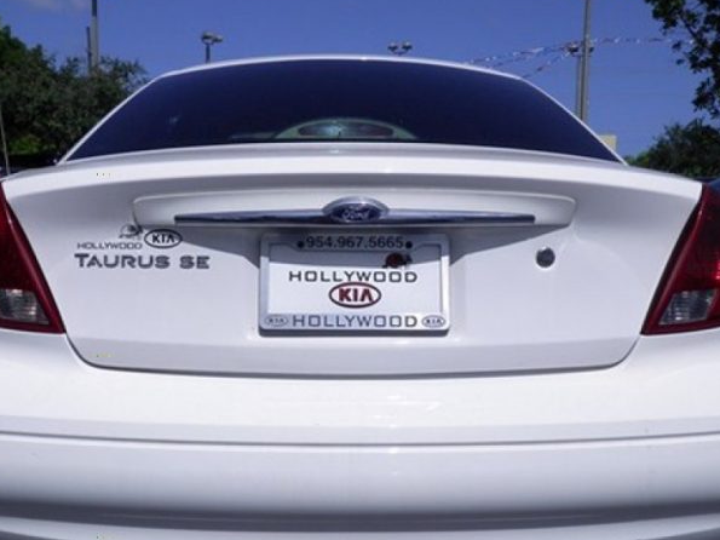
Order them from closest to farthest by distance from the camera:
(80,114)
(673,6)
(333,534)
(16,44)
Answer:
(333,534) → (673,6) → (80,114) → (16,44)

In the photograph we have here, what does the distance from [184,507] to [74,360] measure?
371 millimetres

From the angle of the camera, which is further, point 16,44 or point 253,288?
point 16,44

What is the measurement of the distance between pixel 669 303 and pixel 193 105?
150 centimetres

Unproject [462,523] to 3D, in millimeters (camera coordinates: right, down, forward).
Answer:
(195, 480, 1729)

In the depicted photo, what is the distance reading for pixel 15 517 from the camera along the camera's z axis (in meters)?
1.75

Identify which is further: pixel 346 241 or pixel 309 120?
pixel 309 120

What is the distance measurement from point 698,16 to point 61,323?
37.2 ft

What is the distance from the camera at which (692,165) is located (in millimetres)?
45699

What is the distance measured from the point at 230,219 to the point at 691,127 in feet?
37.5

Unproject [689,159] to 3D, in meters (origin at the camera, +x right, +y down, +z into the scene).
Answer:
(15.59, -5.24, 44.03)

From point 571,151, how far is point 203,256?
3.46ft

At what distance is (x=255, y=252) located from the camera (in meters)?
1.82

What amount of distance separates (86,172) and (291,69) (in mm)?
1263

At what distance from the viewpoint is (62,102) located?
19756mm

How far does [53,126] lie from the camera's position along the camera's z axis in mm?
19831

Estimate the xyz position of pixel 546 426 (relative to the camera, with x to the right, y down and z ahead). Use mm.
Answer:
(353, 297, 1742)

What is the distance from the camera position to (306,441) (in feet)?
5.59

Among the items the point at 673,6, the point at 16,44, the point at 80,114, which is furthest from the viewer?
the point at 16,44

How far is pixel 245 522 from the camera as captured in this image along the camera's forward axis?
5.62 ft

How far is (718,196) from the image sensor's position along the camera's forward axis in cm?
201

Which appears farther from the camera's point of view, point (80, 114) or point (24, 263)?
point (80, 114)

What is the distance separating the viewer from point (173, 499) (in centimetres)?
170
